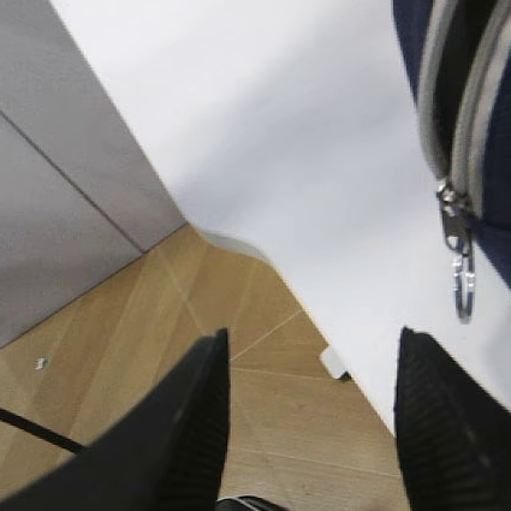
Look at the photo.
- how far do I still have to push forward to be even with the zipper slider
(Unit: centimetres) Digits only.
= 5.1
- To point the jaws dead-on at the zipper slider, how much should they move horizontally and vertically in the end effector's frame? (Unit: centimetres) Digits only. Use signs: + is left and up.
= -4.0, 1.7
